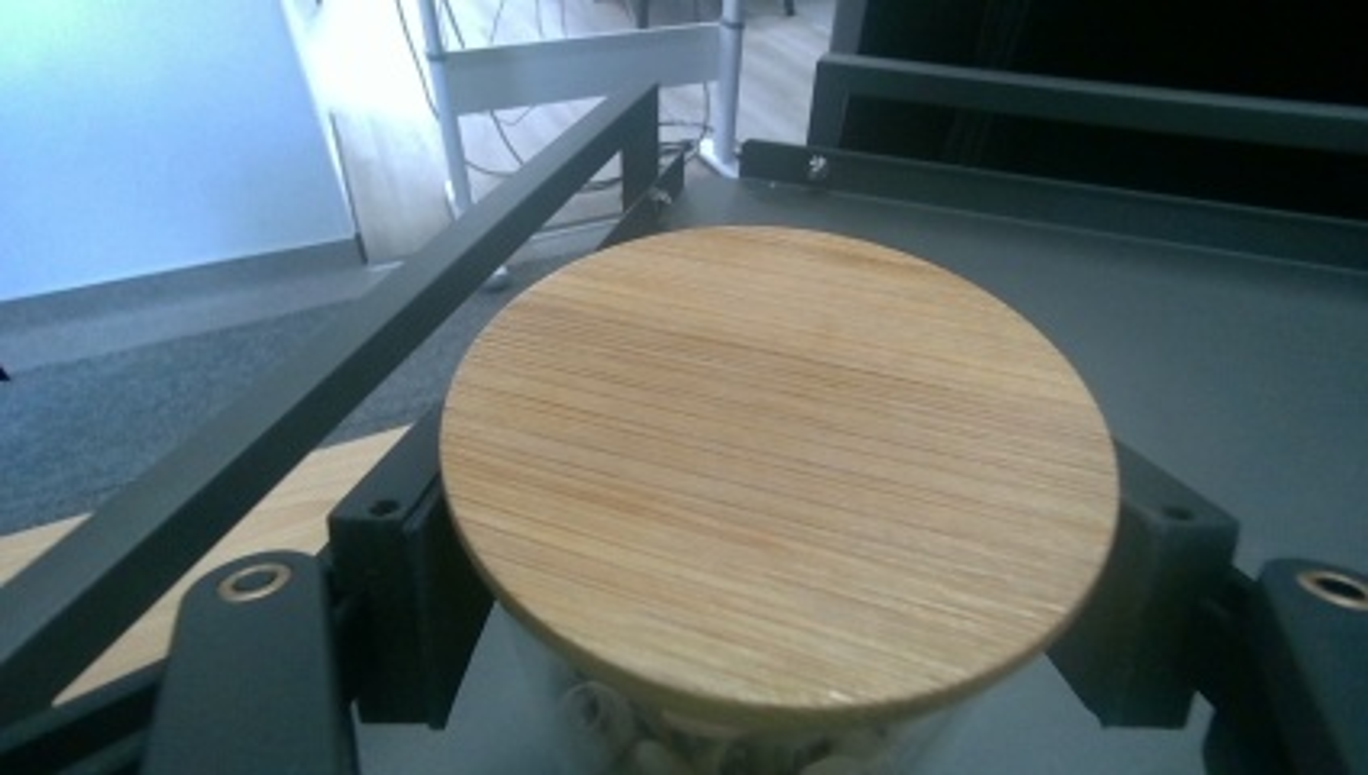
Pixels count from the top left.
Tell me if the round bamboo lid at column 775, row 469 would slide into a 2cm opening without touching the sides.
no
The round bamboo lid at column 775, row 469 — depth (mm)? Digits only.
56
